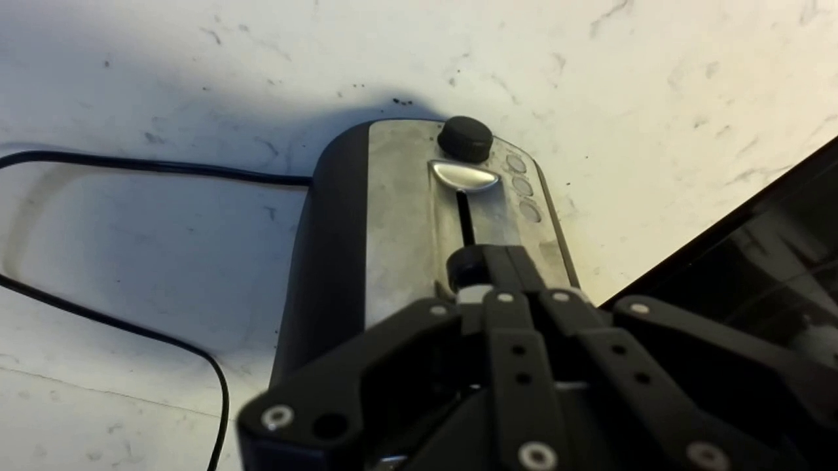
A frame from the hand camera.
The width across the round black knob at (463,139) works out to 27 mm.
